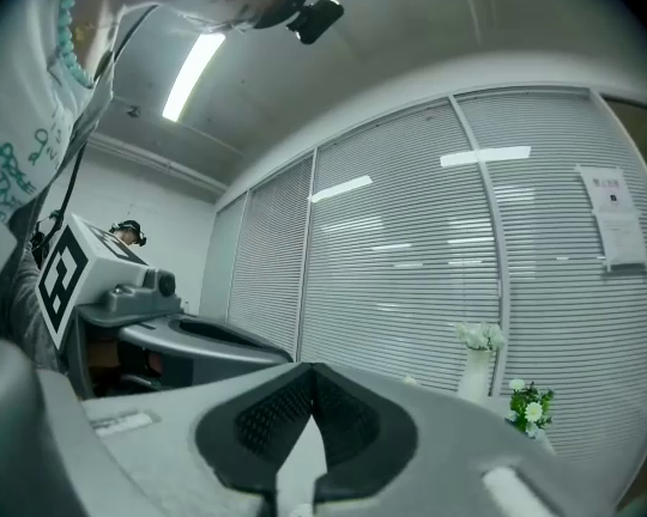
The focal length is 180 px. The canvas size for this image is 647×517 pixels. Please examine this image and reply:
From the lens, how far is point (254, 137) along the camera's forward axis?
8.528ft

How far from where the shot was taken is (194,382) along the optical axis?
6.6 centimetres

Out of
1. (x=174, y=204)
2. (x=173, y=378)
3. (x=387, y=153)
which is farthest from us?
(x=174, y=204)

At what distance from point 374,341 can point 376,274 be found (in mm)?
354

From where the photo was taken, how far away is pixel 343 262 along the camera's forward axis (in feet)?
3.606

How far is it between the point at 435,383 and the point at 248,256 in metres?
1.823

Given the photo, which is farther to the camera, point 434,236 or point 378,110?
point 378,110

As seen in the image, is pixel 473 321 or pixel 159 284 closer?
pixel 159 284

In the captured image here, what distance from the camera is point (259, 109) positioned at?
7.120 feet

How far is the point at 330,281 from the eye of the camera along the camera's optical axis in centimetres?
111.8

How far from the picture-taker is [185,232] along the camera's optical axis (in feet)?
8.226

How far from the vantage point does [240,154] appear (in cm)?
256.3

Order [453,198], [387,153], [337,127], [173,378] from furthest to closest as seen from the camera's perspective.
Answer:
[337,127] → [387,153] → [453,198] → [173,378]

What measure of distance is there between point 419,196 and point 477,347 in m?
0.801

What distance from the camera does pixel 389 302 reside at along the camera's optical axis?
875mm

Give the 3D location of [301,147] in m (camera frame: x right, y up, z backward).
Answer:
(-0.214, 1.125, -1.688)

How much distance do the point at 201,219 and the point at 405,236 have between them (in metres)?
3.166

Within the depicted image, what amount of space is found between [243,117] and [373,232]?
9.070 feet

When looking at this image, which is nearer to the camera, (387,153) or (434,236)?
(434,236)

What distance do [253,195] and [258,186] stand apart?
13.1 centimetres

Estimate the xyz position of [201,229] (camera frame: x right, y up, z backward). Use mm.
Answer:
(-2067, 532, -2726)

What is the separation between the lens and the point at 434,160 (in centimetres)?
90.1

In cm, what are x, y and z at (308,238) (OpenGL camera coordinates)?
(-10.9, 14.5, -131.4)
